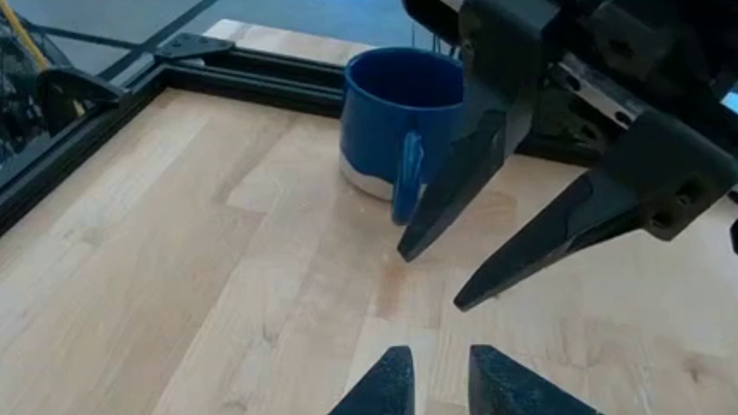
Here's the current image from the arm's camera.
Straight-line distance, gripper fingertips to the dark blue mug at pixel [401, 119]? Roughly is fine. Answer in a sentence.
The separation between the fingertips and the dark blue mug at pixel [401, 119] measures 12 in.
